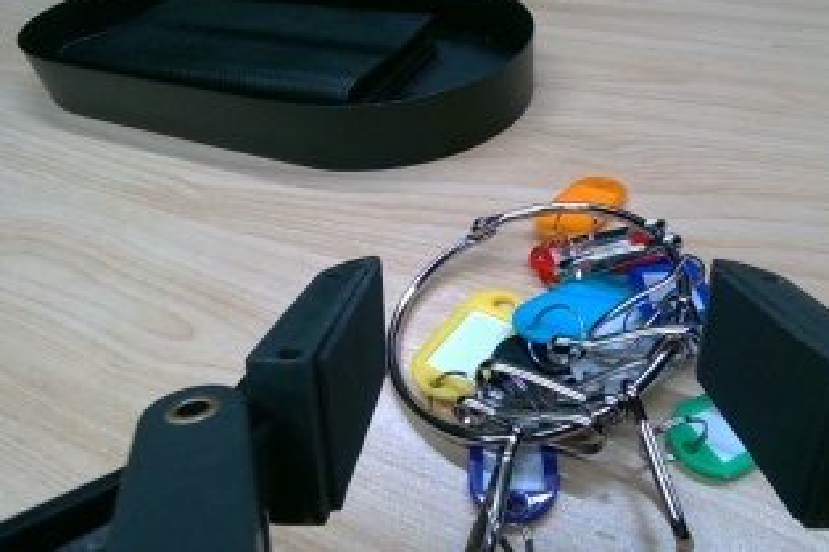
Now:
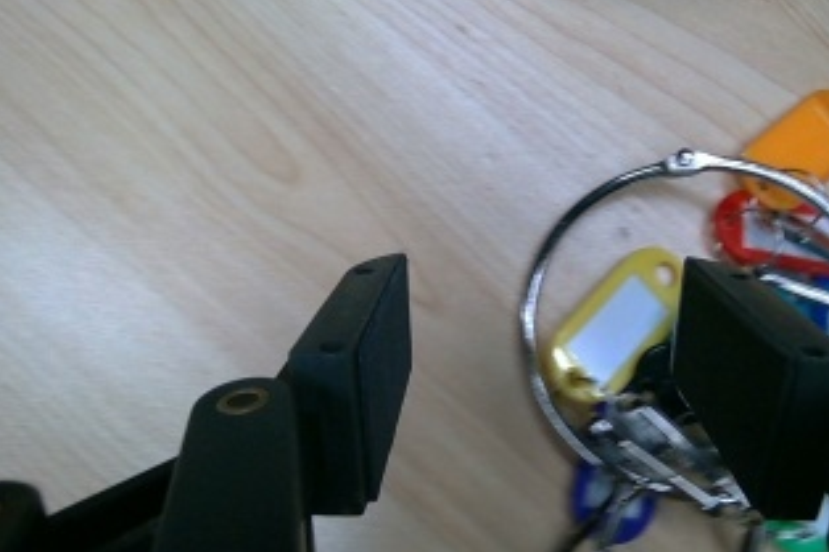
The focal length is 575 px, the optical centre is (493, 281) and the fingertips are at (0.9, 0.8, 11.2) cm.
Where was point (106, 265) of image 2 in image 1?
[22, 434]
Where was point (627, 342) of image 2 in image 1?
[481, 348]
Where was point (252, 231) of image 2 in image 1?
[154, 376]
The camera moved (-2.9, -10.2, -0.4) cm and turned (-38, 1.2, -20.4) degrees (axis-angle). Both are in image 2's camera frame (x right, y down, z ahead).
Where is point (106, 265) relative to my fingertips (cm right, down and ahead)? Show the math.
Same point in image 1: (22, 434)
Lens distortion: small
Without the rotation = (22, 434) rotated by (38, -1.2, 20.4) degrees = (-29, -178)
Parallax in y = -178 − 265 = -443 px
Pixels from centre = -178 − 281 = -459 px
Depth = (focal length × move down − pixels from centre × move ahead) ÷ parallax = (575 × (-10.2) − (-459) × (-0.4)) ÷ (-443) = (-5865 − 183.6) ÷ (-443) = -6048.6 ÷ (-443) = 13.7 cm
Right of the camera = (x − centre x) × depth ÷ focal length = (106 − 493) × 13.7 ÷ 575 = -9.2 cm
Down from the camera = (y − centre y) × depth ÷ focal length = (265 − 281) × 13.7 ÷ 575 = -0.4 cm
Offset = (right, down, depth) − fingertips = (-9.2, -0.4, 13.7) − (0.9, 0.8, 11.2) = (-10.1, -1.2, 2.5) cm
Between the fingers? no
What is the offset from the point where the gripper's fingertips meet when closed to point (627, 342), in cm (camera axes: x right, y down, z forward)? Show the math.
Same point in image 1: (481, 348)
Lens distortion: small
Without the rotation = (481, 348) rotated by (38, -1.2, 20.4) degrees = (517, -73)
Parallax in y = -73 − 342 = -415 px
Pixels from centre = -73 − 281 = -354 px
Depth = (focal length × move down − pixels from centre × move ahead) ÷ parallax = (575 × (-10.2) − (-354) × (-0.4)) ÷ (-415) = (-5865 − 141.6) ÷ (-415) = -6006.6 ÷ (-415) = 14.5 cm
Right of the camera = (x − centre x) × depth ÷ focal length = (627 − 493) × 14.5 ÷ 575 = 3.4 cm
Down from the camera = (y − centre y) × depth ÷ focal length = (342 − 281) × 14.5 ÷ 575 = 1.5 cm
Offset = (right, down, depth) − fingertips = (3.4, 1.5, 14.5) − (0.9, 0.8, 11.2) = (2.5, 0.7, 3.3) cm
Between the fingers? no
